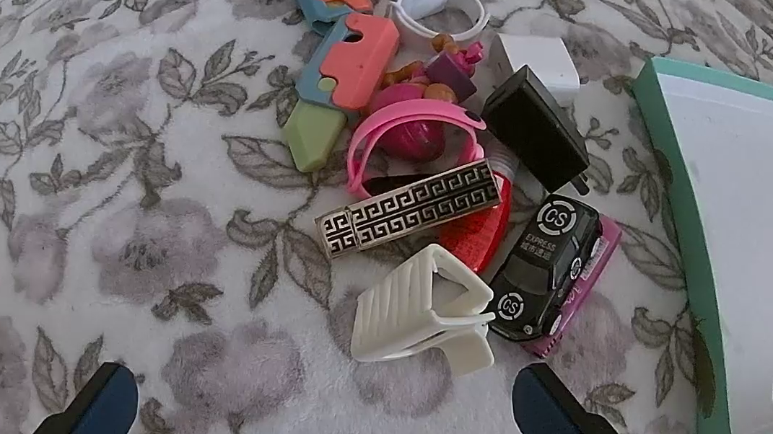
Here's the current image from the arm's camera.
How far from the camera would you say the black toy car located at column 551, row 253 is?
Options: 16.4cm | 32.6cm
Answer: 16.4cm
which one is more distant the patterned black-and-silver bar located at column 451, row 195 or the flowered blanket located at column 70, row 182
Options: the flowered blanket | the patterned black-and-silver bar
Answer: the flowered blanket
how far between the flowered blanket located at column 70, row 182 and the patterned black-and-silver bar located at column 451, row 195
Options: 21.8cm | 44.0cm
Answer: 21.8cm
